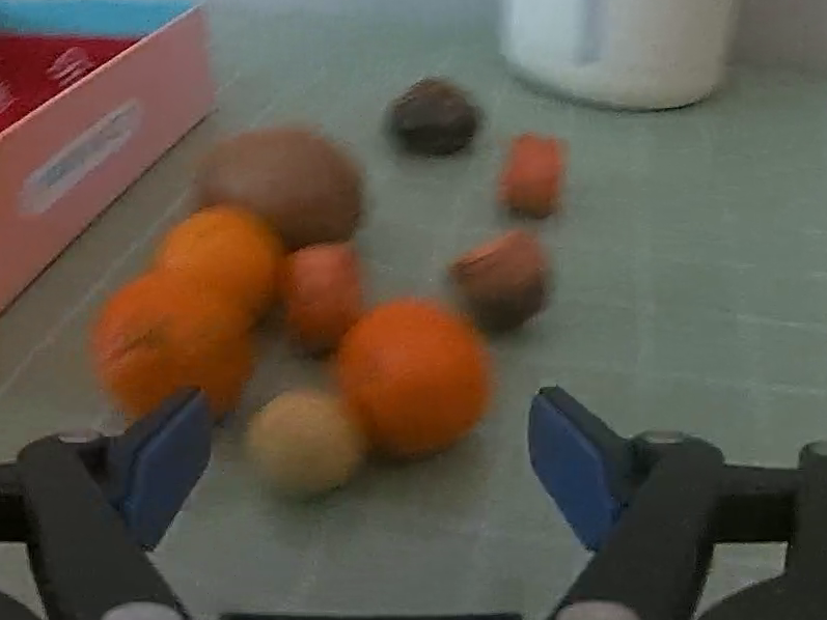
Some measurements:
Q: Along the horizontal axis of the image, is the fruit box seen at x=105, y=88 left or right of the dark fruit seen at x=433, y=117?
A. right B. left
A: B
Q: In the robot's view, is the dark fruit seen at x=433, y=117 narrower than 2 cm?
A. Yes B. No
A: B
